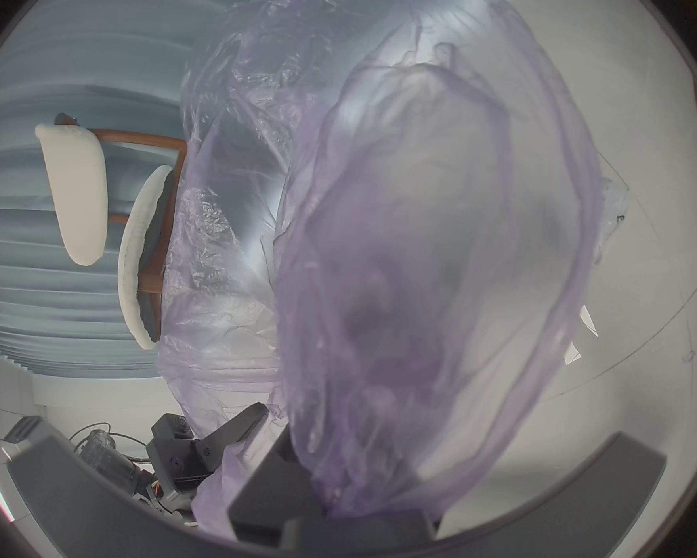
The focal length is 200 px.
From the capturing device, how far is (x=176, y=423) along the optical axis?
5.30 inches

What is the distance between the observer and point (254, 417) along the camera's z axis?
134 millimetres

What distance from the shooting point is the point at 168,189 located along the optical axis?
29.7 cm

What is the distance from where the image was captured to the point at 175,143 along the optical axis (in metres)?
0.334
